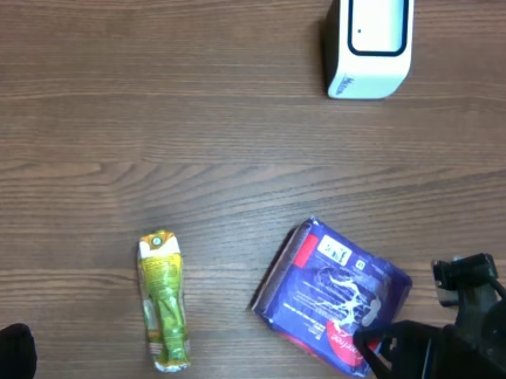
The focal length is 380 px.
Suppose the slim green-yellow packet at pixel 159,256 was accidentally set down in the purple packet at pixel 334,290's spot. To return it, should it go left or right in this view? left
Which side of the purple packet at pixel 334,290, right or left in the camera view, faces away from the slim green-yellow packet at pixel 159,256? right
